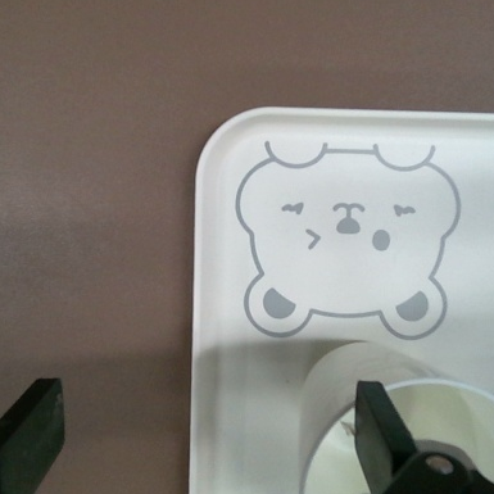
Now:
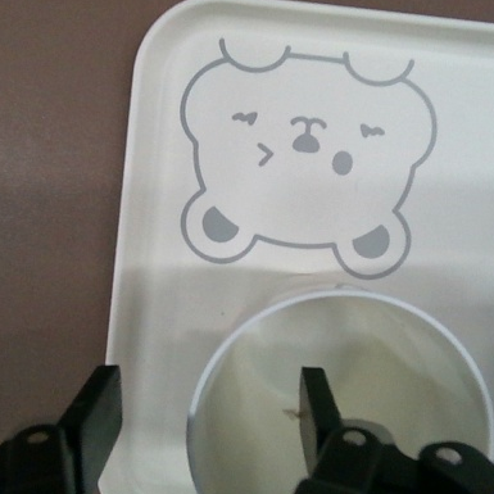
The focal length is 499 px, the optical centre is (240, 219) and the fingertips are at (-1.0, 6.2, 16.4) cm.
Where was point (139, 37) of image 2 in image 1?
[194, 145]
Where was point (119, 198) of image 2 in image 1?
[192, 288]
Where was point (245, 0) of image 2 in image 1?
[288, 111]
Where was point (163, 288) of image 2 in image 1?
[234, 363]
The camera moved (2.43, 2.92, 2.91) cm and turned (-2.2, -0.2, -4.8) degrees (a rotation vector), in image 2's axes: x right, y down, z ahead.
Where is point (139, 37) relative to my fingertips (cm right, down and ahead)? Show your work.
Same point in image 1: (194, 145)
Lens distortion: small
Corrected for the turn = (194, 145) rotated by (2.2, 0.2, 4.8) degrees = (203, 122)
Disparity in y = 122 - 37 = 85 px
Pixels from centre = 122 - 219 = -97 px
Depth = (focal length × move down - pixels from centre × move ahead) / disparity = (499 × 2.92 - (-97) × 2.91) / 85 = (1457.08 - (-282.27)) / 85 = 1739.35 / 85 = 20.5 cm
Right of the camera = (x - centre x) × depth / focal length = (139 - 240) × 20.5 / 499 = -4.1 cm
Down from the camera = (y - centre y) × depth / focal length = (37 - 219) × 20.5 / 499 = -7.5 cm
Offset = (right, down, depth) - fingertips = (-4.1, -7.5, 20.5) - (-1.0, 6.2, 16.4) = (-3.1, -13.7, 4.1) cm
If I closed now, would that point be between the fingertips? no
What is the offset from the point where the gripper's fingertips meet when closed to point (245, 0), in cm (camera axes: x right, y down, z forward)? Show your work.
Same point in image 1: (288, 111)
Lens distortion: small
Corrected for the turn = (288, 111) rotated by (2.2, 0.2, 4.8) degrees = (300, 95)
Disparity in y = 95 - 0 = 95 px
Pixels from centre = 95 - 219 = -124 px
Depth = (focal length × move down - pixels from centre × move ahead) / disparity = (499 × 2.92 - (-124) × 2.91) / 95 = (1457.08 - (-360.84)) / 95 = 1817.92 / 95 = 19.1 cm
Right of the camera = (x - centre x) × depth / focal length = (245 - 240) × 19.1 / 499 = 0.2 cm
Down from the camera = (y - centre y) × depth / focal length = (0 - 219) × 19.1 / 499 = -8.4 cm
Offset = (right, down, depth) - fingertips = (0.2, -8.4, 19.1) - (-1.0, 6.2, 16.4) = (1.2, -14.6, 2.7) cm
If I closed now, would that point be between the fingertips? no
